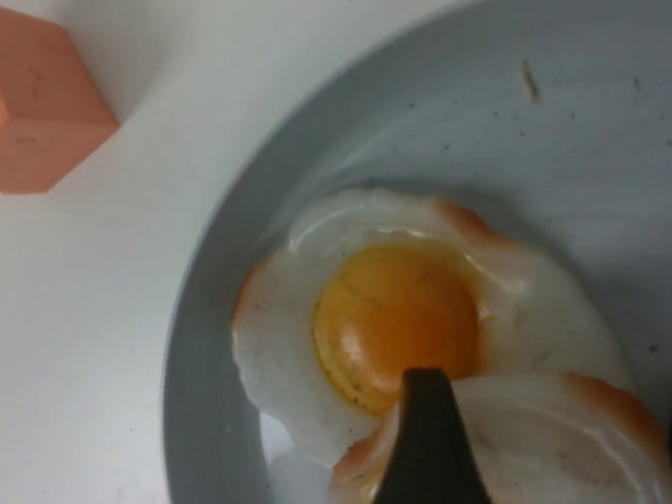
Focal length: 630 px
The distance from the camera to the spot at pixel <481, 346> comes out to 6 inches.
From the spot at pixel <481, 346> to the spot at pixel <545, 88> it is 2 inches.
The straight-line distance between the spot at pixel <561, 324> and the spot at pixel <416, 178> is 2 inches.
The range from the camera to the spot at pixel <545, 88> is 5 inches.
The depth of the spot at pixel <629, 208> is 5 inches.
The camera is separated from the spot at pixel <416, 178> by 6 inches.
The spot at pixel <530, 344> and the spot at pixel <575, 124> sit about 2 inches from each other.
